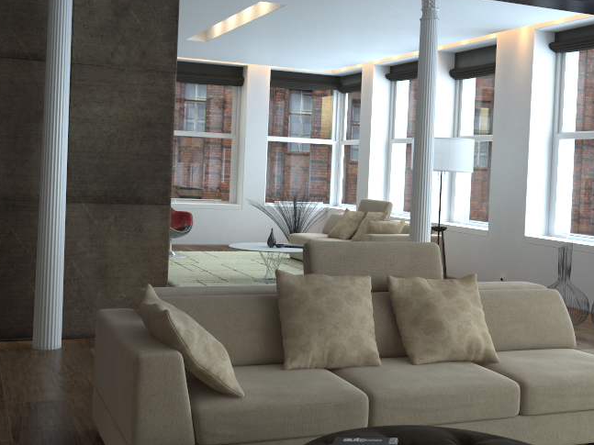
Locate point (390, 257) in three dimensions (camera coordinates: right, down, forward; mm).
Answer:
(494, 183, 4300)

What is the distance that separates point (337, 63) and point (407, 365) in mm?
9300

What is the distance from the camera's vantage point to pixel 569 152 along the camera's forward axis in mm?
8956

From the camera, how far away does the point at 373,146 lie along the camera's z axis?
41.7 ft

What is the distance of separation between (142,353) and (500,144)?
23.8 feet

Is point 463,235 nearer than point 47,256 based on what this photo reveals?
No

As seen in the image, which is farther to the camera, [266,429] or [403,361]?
[403,361]

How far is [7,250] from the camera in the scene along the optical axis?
5.80m

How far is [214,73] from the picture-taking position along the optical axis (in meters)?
13.5

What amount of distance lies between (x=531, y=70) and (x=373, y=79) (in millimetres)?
3877

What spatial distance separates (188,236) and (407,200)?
3.61 meters

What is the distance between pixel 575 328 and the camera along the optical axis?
7.31 meters

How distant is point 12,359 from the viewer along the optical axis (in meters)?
5.36

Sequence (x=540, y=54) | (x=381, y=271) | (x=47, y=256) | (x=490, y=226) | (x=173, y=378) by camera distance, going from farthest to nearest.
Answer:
(x=490, y=226) → (x=540, y=54) → (x=47, y=256) → (x=381, y=271) → (x=173, y=378)

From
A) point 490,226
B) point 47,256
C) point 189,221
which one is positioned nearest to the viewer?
point 47,256

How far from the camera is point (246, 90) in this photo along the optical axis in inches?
531

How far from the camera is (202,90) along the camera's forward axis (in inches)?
533

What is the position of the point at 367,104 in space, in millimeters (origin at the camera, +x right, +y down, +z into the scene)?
(1117, -1871, 12768)

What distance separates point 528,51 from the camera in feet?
29.9

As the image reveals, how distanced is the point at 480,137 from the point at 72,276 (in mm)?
6228

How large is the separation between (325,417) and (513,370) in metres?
1.09

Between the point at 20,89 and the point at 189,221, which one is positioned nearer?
the point at 20,89

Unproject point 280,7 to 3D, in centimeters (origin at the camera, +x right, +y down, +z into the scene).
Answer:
(-17, -225, 844)
